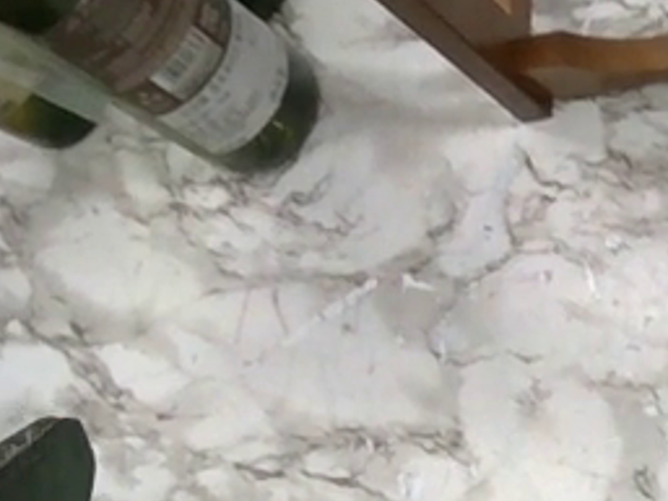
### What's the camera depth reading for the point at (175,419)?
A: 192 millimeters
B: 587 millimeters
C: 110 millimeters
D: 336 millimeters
B

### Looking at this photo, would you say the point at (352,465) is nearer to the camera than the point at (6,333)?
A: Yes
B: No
A

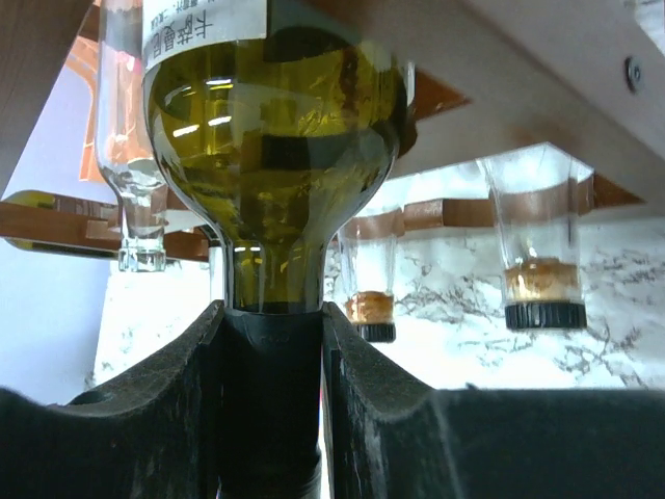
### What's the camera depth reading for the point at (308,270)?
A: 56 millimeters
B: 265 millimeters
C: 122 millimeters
C

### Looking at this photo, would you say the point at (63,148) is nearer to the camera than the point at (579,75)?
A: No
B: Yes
A

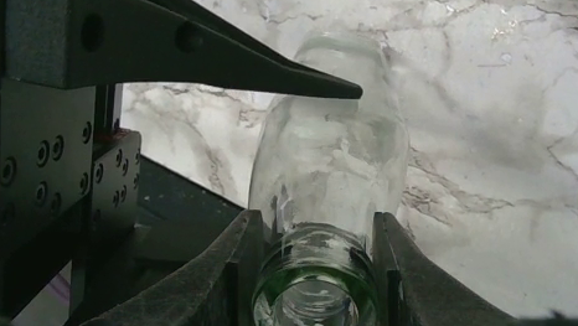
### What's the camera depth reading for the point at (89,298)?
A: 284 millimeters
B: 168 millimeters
B

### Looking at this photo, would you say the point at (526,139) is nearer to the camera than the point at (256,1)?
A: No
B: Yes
B

